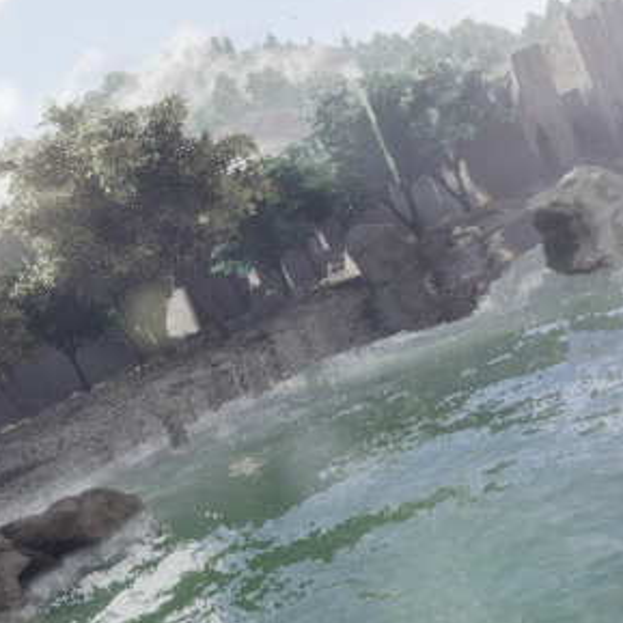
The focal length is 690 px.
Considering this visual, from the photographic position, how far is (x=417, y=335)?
81.7 ft

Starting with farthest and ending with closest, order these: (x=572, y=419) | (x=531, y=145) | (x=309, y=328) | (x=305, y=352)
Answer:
(x=531, y=145) > (x=309, y=328) > (x=305, y=352) > (x=572, y=419)

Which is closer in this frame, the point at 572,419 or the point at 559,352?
the point at 572,419

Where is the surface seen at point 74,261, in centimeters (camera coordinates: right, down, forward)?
(-1045, -209, 2945)

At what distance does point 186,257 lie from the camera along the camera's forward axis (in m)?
29.5

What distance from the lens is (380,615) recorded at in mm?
8104

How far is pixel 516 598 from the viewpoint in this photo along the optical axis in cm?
771

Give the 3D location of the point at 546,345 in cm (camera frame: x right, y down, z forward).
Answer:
(571, 96, 1797)

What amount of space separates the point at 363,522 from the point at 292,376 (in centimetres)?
1232

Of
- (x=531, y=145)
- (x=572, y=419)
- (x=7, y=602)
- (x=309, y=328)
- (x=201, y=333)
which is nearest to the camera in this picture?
(x=7, y=602)

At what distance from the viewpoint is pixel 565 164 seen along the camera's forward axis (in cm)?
6039

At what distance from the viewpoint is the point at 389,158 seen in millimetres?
44568

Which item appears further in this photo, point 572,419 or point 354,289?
point 354,289

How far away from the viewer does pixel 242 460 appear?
16.9 metres

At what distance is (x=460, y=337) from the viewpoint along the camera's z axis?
2280 centimetres

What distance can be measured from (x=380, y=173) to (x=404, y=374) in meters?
28.9

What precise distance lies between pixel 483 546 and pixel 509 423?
473cm

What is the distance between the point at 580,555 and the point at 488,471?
3.35 m

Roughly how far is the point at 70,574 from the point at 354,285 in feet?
100

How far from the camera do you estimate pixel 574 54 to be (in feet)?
210

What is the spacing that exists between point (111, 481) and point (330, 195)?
28.1 m

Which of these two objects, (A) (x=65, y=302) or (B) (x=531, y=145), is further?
(B) (x=531, y=145)

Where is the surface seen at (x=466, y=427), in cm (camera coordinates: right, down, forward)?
(303, 240, 1412)
